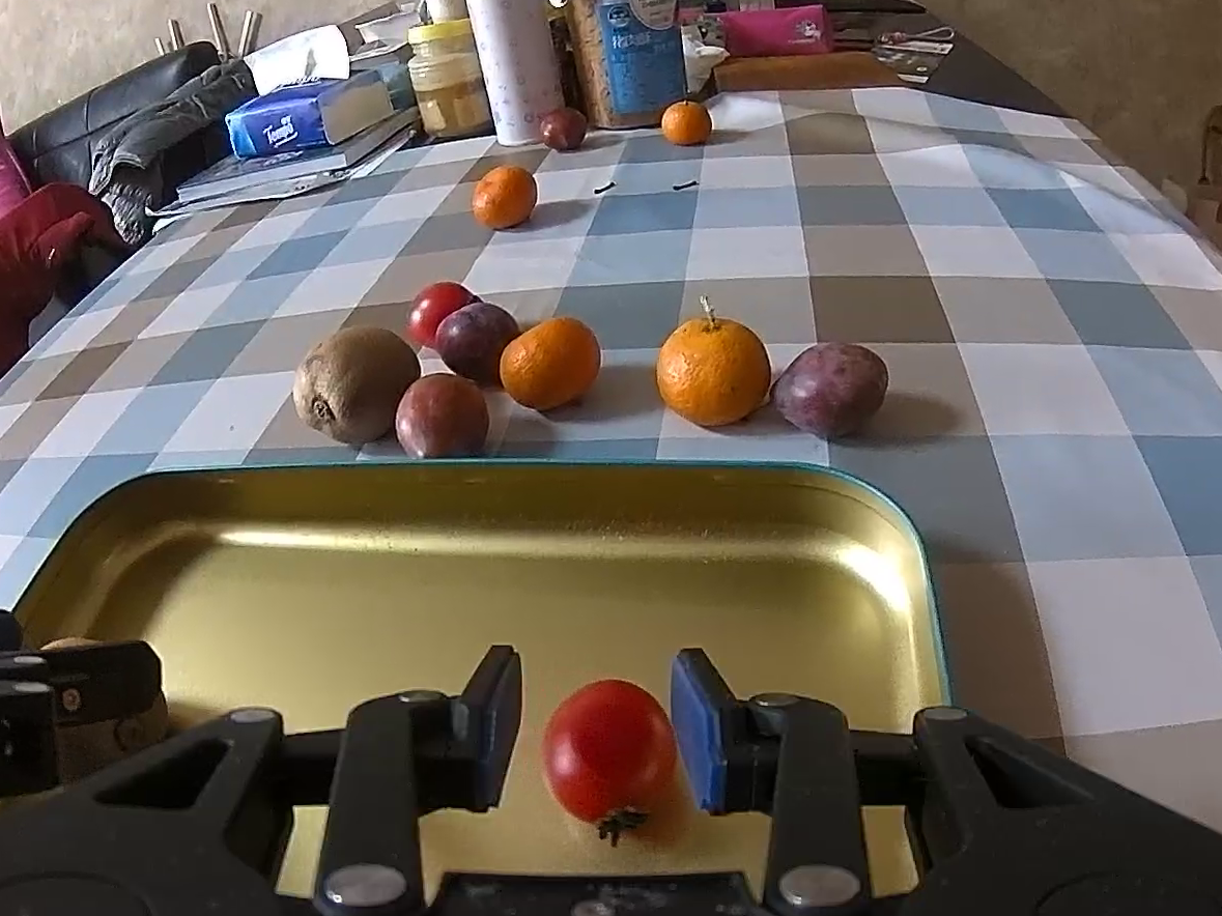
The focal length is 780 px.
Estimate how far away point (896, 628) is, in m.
0.20
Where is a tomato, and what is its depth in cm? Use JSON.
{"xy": [608, 743], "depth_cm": 15.7}
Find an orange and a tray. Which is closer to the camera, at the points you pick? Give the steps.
Orange: at (551, 364), depth ≈ 29.5 cm
Tray: at (309, 593), depth ≈ 25.5 cm
Compare the depths: 25.5 < 29.5
Closer to the camera: tray
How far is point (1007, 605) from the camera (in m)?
0.21
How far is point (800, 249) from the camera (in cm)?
39.4
